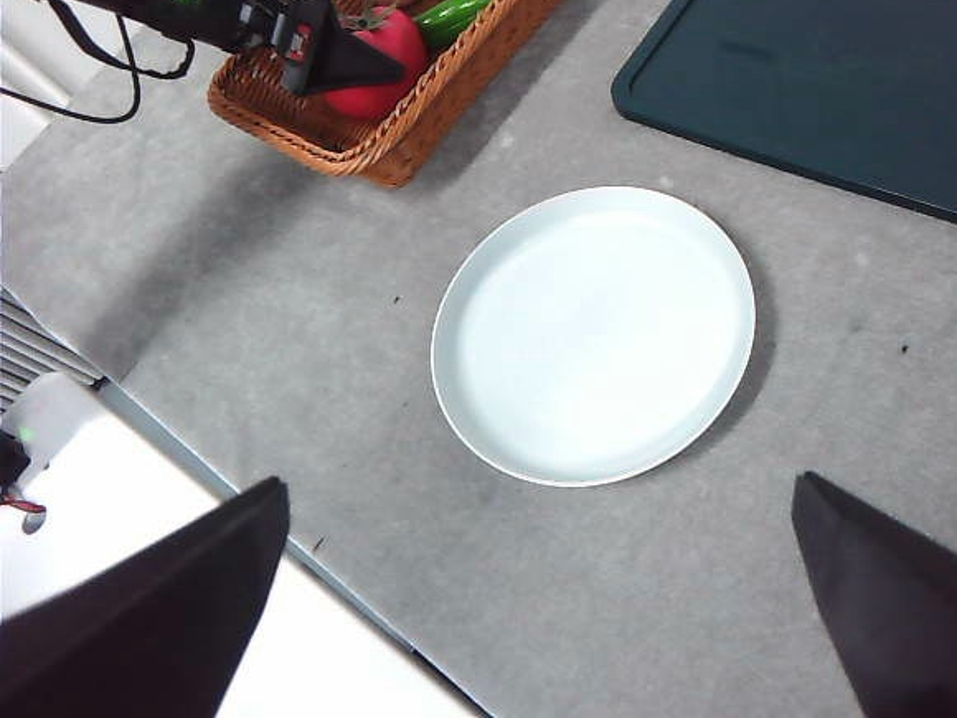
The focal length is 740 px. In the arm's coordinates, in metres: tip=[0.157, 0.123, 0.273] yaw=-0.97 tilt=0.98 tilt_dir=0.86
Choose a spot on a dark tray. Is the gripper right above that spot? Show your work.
Dark tray: at (881, 81)
Going straight down, the gripper lands at: (745, 684)
Gap right in the picture ≈ 0.125 m
Gap up in the picture ≈ 0.315 m
Picture right, in the arm's axes = (cos(yaw), sin(yaw)) = (cos(-0.97), sin(-0.97)) = (0.565, -0.825)
Picture up, in the arm's axes = (-sin(yaw), cos(yaw)) = (0.825, 0.565)
Move = gap right · picture right + gap up · picture up = 0.125 · (0.565, -0.825) + 0.315 · (0.825, 0.565) = (0.330, 0.075) m
Goal = tip + move = (0.157, 0.123) + (0.330, 0.075) = (0.487, 0.198) m
Distance to move = √(0.330² + 0.075²) = 0.338 m
Lined up (within 0.02 m)? 0.338 ≥ 0.02, so no
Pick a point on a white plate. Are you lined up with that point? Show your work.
White plate: at (596, 329)
Going straight down, the gripper lands at: (745, 684)
Gap right in the picture ≈ -0.056 m
Gap up in the picture ≈ 0.184 m
Picture right, in the arm's axes = (cos(yaw), sin(yaw)) = (cos(-0.97), sin(-0.97)) = (0.565, -0.825)
Picture up, in the arm's axes = (-sin(yaw), cos(yaw)) = (0.825, 0.565)
Move = gap right · picture right + gap up · picture up = -0.056 · (0.565, -0.825) + 0.184 · (0.825, 0.565) = (0.120, 0.150) m
Goal = tip + move = (0.157, 0.123) + (0.120, 0.150) = (0.277, 0.273) m
Distance to move = √(0.120² + 0.150²) = 0.192 m
Lined up (within 0.02 m)? 0.192 ≥ 0.02, so no
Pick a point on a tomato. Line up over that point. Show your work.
Tomato: at (390, 32)
Going straight down, the gripper lands at: (745, 684)
Gap right in the picture ≈ -0.166 m
Gap up in the picture ≈ 0.389 m
Picture right, in the arm's axes = (cos(yaw), sin(yaw)) = (cos(-0.97), sin(-0.97)) = (0.565, -0.825)
Picture up, in the arm's axes = (-sin(yaw), cos(yaw)) = (0.825, 0.565)
Move = gap right · picture right + gap up · picture up = -0.166 · (0.565, -0.825) + 0.389 · (0.825, 0.565) = (0.227, 0.357) m
Goal = tip + move = (0.157, 0.123) + (0.227, 0.357) = (0.384, 0.480) m
Distance to move = √(0.227² + 0.357²) = 0.423 m
Lined up before moving (within 0.02 m)? 0.423 ≥ 0.02, so no
